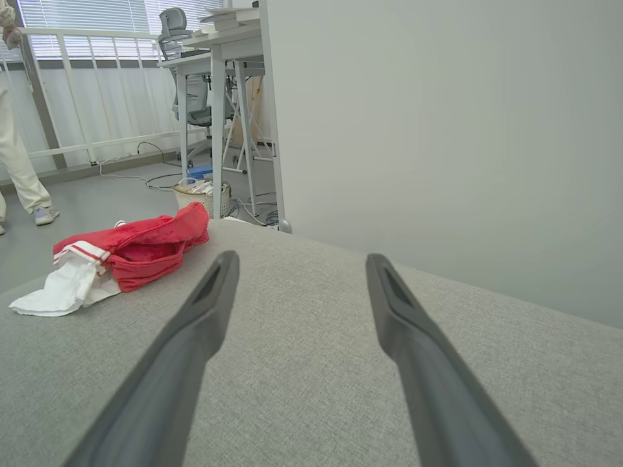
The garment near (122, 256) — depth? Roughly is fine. Approx. 37 cm
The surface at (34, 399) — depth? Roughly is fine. Approx. 25 cm
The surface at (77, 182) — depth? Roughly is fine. Approx. 260 cm
